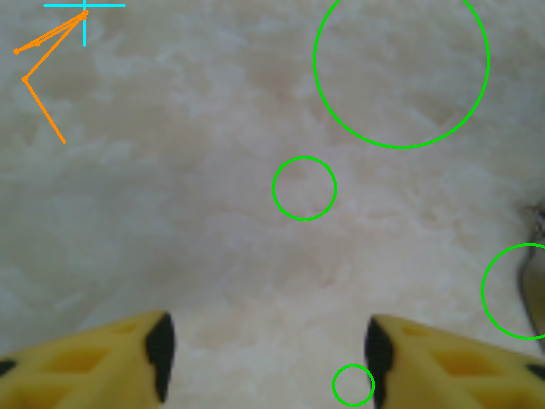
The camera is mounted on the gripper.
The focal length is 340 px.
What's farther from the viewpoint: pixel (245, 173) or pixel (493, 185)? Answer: pixel (493, 185)
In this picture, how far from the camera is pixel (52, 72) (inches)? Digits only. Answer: 8.1
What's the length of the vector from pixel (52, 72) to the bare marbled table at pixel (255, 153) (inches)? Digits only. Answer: 5.3
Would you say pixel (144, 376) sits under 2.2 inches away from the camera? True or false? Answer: False.
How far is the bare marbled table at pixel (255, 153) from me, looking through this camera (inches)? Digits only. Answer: 8.4
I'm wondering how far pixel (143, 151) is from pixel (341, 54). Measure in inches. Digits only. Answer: 6.4
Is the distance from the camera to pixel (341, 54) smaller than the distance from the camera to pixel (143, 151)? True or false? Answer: False.
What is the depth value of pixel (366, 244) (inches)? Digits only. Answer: 8.2
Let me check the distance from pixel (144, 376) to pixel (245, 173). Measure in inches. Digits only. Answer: 5.8
